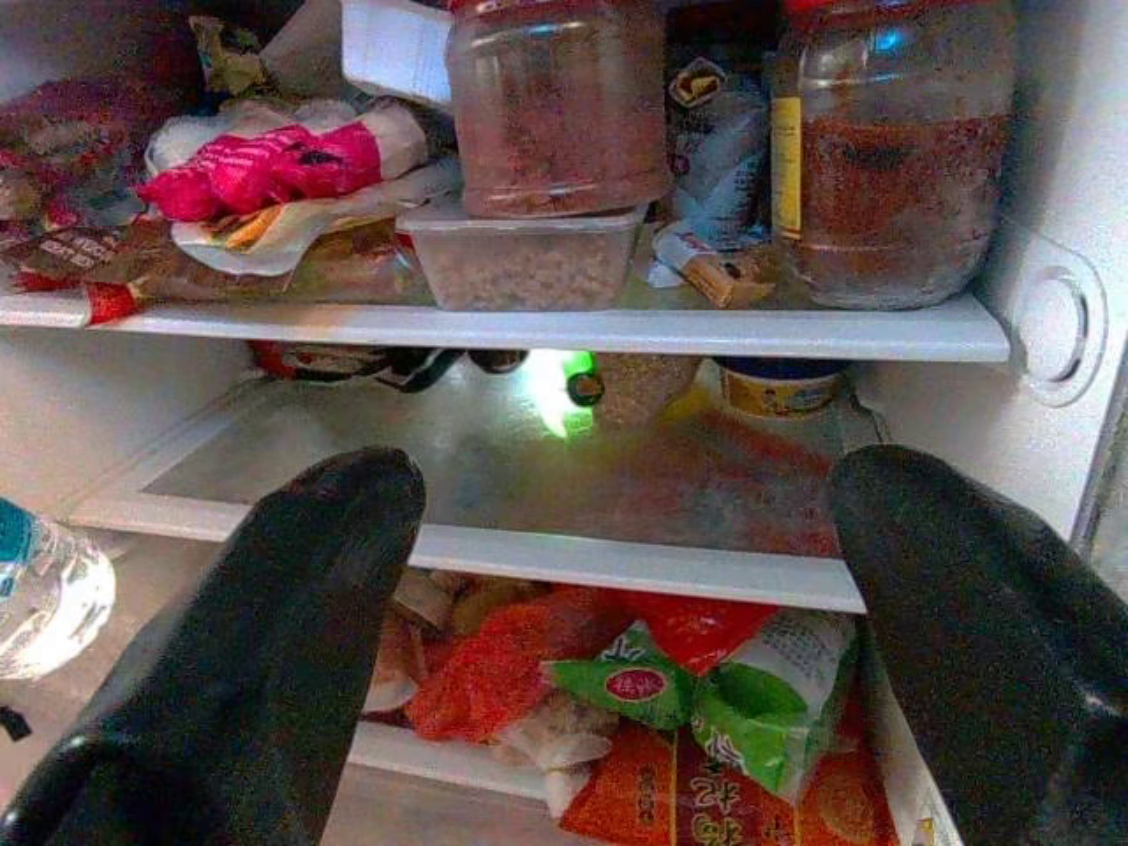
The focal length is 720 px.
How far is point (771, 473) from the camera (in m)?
0.493
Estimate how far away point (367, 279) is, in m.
0.367
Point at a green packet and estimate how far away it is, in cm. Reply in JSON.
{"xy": [628, 679], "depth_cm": 47.1}
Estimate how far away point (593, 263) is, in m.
0.323
